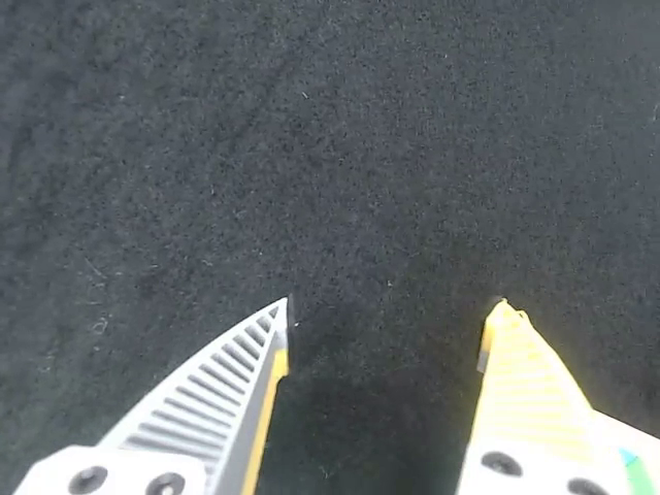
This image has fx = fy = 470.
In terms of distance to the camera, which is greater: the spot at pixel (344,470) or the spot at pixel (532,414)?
the spot at pixel (344,470)

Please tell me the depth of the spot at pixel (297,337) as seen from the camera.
about 16.7 centimetres

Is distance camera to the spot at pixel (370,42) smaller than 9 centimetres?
no

